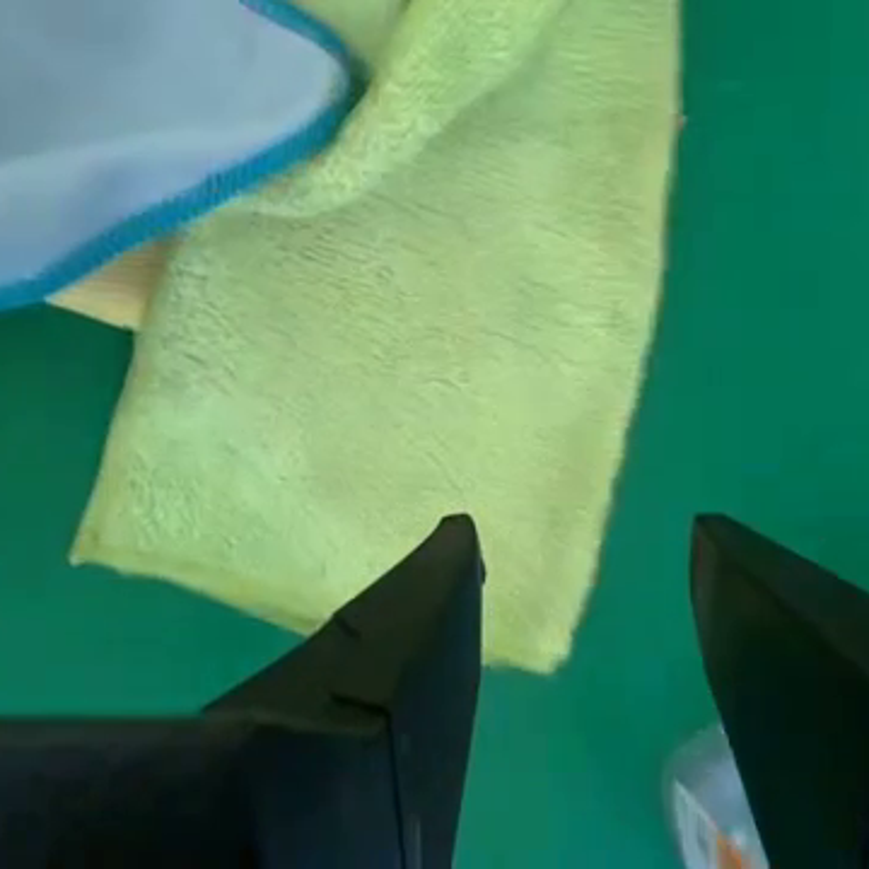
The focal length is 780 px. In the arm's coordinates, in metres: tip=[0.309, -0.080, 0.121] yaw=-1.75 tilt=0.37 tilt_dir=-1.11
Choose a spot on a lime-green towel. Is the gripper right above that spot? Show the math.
Lime-green towel: pixel (389, 372)
Going straight down, the gripper lands at: (418, 443)
Error right in the image ≈ -0.009 m
Error up in the image ≈ 0.020 m
Image right, in the arm's axes = (cos(yaw), sin(yaw)) = (cos(-1.75), sin(-1.75)) = (-0.178, -0.984)
Image up, in the arm's axes = (-sin(yaw), cos(yaw)) = (0.984, -0.178)
Move = error right × image right + error up × image up = -0.009 × (-0.178, -0.984) + 0.020 × (0.984, -0.178) = (0.021, 0.005) m
Goal = tip + move = (0.309, -0.080) + (0.021, 0.005) = (0.330, -0.075) m
Length of the move = √(0.021² + 0.005²) = 0.022 m
Lined up (within 0.02 m)? 0.022 ≥ 0.02, so no
